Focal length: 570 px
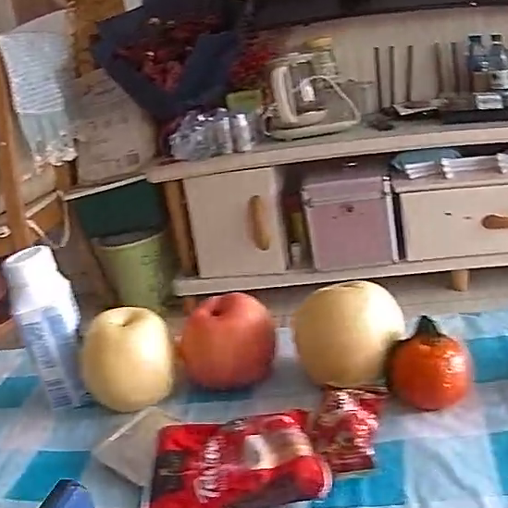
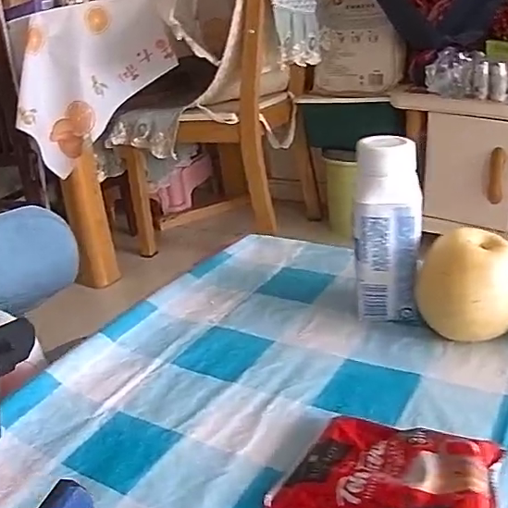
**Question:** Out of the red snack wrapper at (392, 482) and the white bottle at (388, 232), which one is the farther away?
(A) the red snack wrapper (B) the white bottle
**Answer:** (B) the white bottle

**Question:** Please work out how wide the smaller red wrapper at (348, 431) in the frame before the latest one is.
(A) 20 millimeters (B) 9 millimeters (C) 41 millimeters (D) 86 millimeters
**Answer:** (C) 41 millimeters

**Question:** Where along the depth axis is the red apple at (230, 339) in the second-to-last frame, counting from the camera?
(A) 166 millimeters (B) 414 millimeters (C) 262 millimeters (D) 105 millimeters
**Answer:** (B) 414 millimeters

